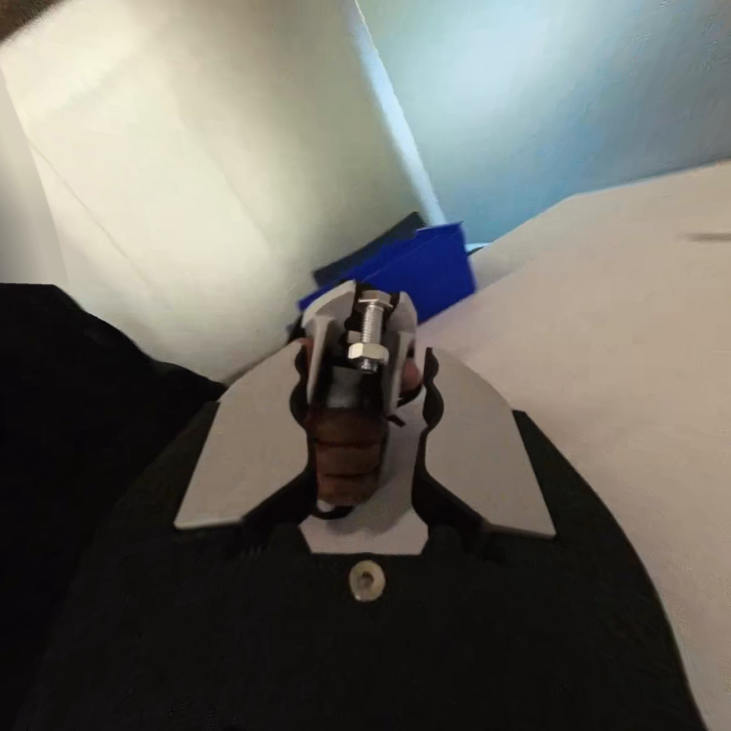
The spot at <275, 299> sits 1.358 m from the camera.
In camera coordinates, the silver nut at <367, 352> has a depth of 0.135 m.
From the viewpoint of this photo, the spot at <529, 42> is 0.553 m away.
